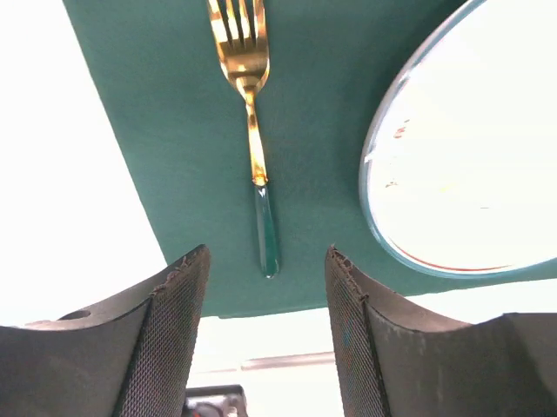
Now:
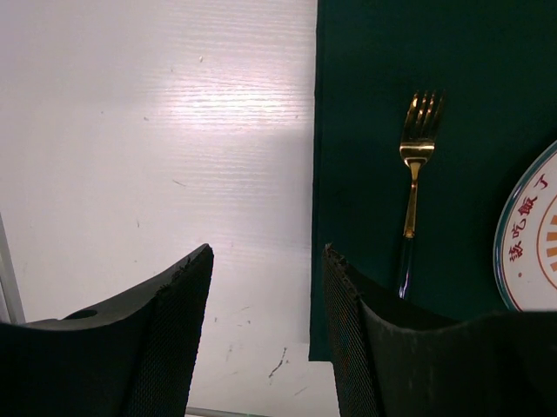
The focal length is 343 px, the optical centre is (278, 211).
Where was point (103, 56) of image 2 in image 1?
out of view
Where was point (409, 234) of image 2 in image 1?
[260, 181]
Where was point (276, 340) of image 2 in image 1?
hidden
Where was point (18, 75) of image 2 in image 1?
out of view
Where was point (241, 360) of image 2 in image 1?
hidden
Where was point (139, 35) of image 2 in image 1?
out of view
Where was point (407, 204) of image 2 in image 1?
[250, 144]
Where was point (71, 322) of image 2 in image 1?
on the gripper
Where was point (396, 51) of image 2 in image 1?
out of view
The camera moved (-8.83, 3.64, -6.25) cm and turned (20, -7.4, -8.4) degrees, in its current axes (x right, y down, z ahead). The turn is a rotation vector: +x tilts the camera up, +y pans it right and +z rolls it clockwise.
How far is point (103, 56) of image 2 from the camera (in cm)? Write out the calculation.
Match in image 1: out of view, so can't triangulate
Depth by eye ≈ 26.0 cm
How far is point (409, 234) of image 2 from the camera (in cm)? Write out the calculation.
Match in image 1: (260, 181)
Lens distortion: small
With the camera's turn undone = (260, 181) rotated by (-20, 7.4, 8.4) degrees = (300, 304)
Disparity in x = 300 - 409 = -109 px
Pixels from centre = 300 - 278 = 22 px
Depth = (focal length · move right - pixels from centre · move ahead) / disparity = (343 · (-8.83) - 22 · (-6.25)) / (-109) = (-3028.69 - (-137.5)) / (-109) = -2891.19 / (-109) = 26.5 cm
